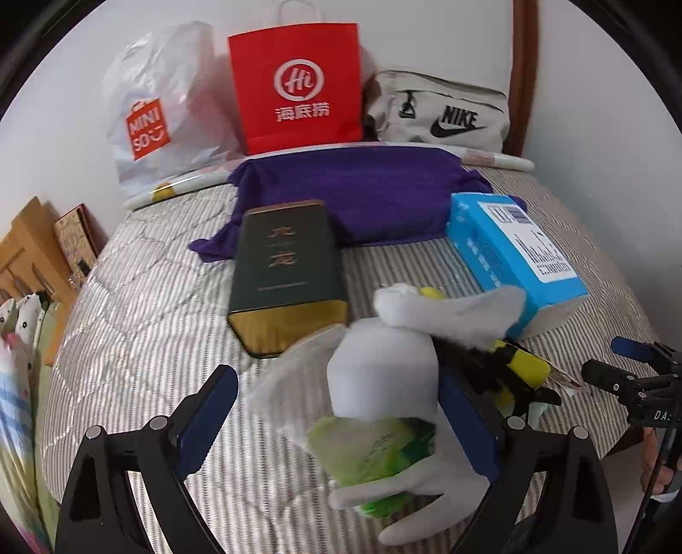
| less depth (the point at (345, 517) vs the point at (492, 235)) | the point at (345, 517) |
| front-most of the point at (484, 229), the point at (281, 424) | the point at (281, 424) |
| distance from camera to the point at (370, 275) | 258 mm |
